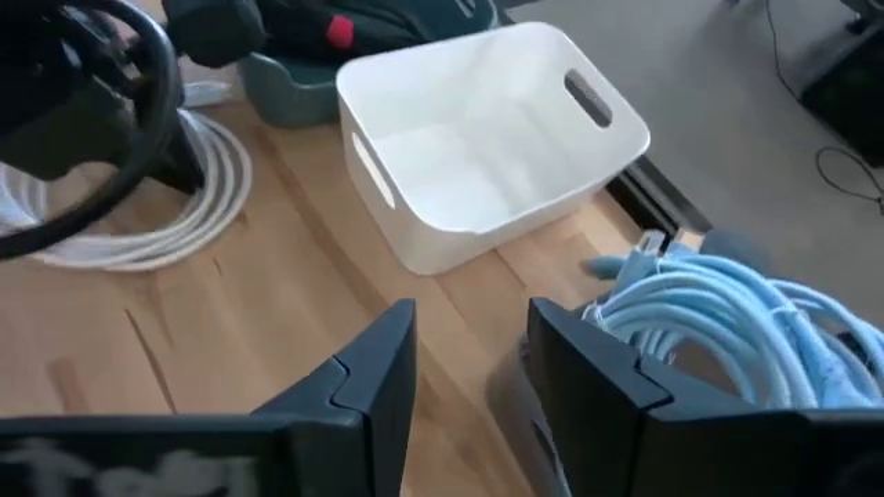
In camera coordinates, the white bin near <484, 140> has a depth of 39.2cm.
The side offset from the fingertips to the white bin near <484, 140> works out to 2.7cm right.
